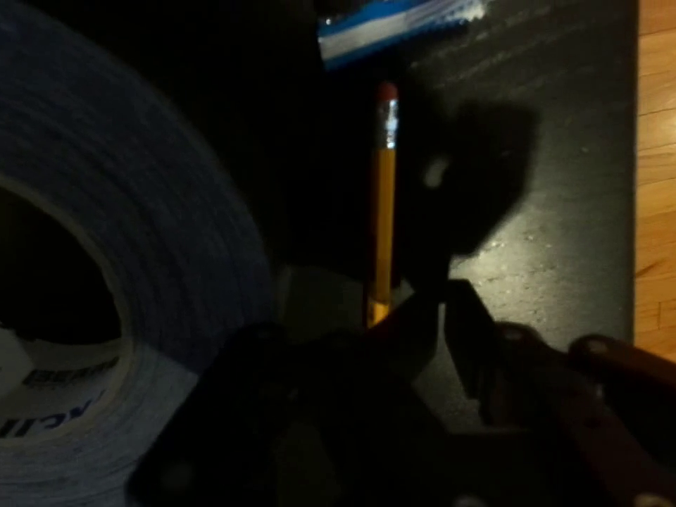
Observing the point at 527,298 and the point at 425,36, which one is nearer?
the point at 425,36

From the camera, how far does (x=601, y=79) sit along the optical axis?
0.156 metres

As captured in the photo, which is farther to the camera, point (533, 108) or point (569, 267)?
point (569, 267)

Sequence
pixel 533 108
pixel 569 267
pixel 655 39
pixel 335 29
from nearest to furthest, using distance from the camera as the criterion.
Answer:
1. pixel 335 29
2. pixel 533 108
3. pixel 569 267
4. pixel 655 39

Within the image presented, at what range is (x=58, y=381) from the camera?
0.552 ft

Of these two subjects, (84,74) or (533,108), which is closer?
(84,74)

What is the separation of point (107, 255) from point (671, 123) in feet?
3.359

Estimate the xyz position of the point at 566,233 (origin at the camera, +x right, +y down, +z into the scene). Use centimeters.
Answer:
(7.8, -0.7, 17.6)

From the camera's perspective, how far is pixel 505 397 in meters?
0.123

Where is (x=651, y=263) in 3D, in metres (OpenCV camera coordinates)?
(0.607, 0.018, 0.992)

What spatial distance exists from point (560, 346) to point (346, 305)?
0.274 feet

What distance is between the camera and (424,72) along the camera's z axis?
155 mm

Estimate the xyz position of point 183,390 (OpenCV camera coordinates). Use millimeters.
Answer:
(-41, 37, 139)

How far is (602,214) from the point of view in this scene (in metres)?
0.174

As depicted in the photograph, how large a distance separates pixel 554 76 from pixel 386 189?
0.199ft

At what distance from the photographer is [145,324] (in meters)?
0.131

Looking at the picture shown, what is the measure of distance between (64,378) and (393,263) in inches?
4.51

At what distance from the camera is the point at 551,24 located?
0.150 meters

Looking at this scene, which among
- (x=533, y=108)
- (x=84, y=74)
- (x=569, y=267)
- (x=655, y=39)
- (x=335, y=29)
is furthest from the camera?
(x=655, y=39)

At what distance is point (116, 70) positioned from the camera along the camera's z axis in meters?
0.109

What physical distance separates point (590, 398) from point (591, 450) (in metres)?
0.017

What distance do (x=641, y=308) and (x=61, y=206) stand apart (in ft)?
3.735

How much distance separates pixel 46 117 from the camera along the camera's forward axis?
112 millimetres
